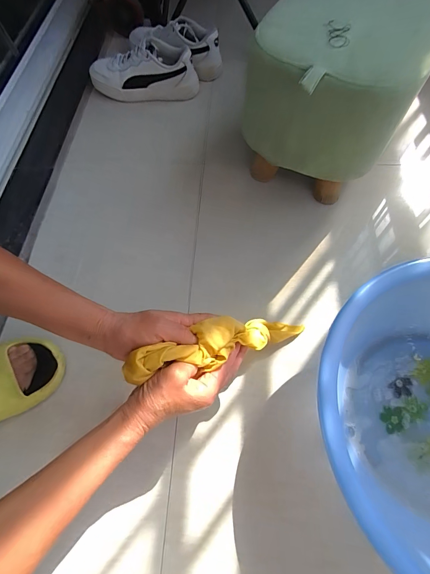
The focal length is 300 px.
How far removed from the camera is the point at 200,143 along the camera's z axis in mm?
676

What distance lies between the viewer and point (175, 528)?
39.1 centimetres

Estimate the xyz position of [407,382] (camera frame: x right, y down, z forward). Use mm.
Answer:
(279, 136, 433)

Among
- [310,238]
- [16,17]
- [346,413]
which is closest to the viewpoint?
[346,413]

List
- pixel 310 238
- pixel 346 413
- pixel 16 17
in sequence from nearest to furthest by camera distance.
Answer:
pixel 346 413
pixel 310 238
pixel 16 17

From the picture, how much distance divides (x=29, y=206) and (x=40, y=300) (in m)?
0.375

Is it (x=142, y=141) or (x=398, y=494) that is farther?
(x=142, y=141)

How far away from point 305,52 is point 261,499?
0.581 m

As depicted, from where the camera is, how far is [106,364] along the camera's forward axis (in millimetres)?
470

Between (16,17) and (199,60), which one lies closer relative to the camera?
(199,60)

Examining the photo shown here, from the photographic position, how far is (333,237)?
0.540 meters

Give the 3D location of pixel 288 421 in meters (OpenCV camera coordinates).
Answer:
(0.104, 0.187, 0.426)

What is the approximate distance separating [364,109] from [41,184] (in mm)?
622

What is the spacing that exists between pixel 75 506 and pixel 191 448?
7.30 inches

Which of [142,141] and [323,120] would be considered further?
[142,141]

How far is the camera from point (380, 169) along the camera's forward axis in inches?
23.60

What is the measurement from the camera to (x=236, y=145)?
644mm

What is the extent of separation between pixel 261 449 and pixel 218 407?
7.9 cm

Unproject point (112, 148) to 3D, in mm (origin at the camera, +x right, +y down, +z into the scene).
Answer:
(-242, -331, 691)

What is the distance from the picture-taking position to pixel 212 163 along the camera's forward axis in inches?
25.38

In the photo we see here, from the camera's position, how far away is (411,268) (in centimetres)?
37.1

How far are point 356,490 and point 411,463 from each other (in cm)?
15.6

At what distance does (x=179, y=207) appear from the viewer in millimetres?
610
